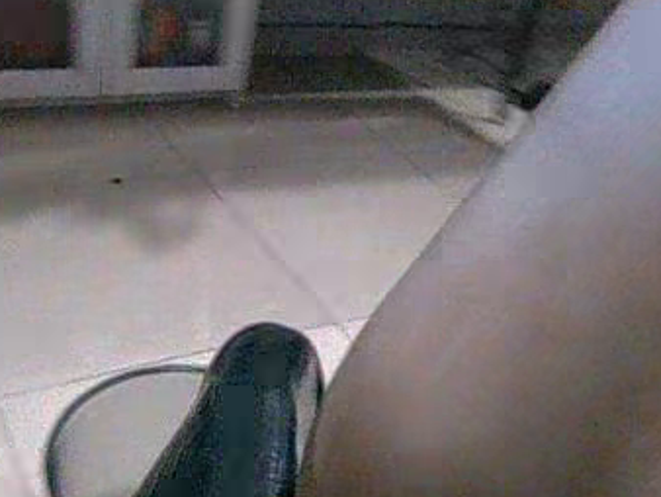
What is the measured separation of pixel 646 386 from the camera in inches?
2.37

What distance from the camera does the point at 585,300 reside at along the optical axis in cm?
6.0

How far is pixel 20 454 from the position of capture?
880 millimetres

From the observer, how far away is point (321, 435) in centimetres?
6.1

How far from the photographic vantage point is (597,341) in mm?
60
